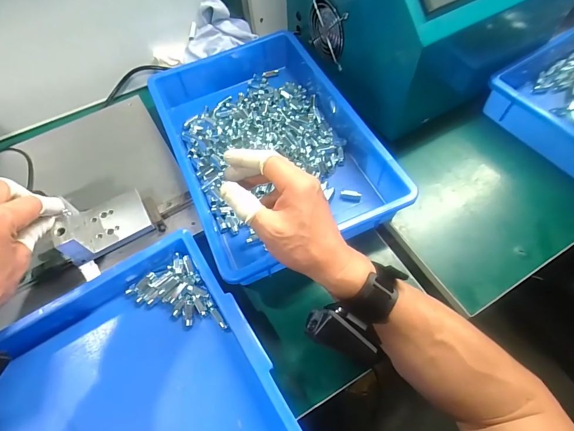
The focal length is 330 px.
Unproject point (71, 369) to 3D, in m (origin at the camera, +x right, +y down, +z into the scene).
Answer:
(-0.235, 0.168, 0.363)

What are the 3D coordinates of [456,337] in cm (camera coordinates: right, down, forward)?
(15.7, 11.3, 30.7)

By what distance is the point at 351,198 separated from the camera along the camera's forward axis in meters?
0.450

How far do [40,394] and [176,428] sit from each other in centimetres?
15.3

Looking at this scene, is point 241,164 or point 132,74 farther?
point 132,74

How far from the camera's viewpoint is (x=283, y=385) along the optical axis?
352mm

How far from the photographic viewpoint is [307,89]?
1.779 ft

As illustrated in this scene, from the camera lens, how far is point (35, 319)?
35.4cm

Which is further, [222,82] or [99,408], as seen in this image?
[222,82]

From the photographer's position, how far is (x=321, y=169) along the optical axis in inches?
18.07

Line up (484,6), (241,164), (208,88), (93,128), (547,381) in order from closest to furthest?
(241,164), (484,6), (93,128), (208,88), (547,381)

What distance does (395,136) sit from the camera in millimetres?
470

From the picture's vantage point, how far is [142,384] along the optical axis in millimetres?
351

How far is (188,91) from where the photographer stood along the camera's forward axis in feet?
1.806

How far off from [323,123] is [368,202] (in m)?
0.151

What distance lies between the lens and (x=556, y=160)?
1.513 ft

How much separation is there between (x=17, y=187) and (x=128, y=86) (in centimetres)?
32.9

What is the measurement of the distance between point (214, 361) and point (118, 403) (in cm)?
10.3

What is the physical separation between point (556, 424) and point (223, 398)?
30.7 centimetres

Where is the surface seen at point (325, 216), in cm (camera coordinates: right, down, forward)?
(3.6, 0.1, 30.8)

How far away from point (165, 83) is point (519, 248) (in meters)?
0.553

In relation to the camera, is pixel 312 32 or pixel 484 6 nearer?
pixel 484 6

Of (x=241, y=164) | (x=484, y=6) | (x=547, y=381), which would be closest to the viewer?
(x=241, y=164)
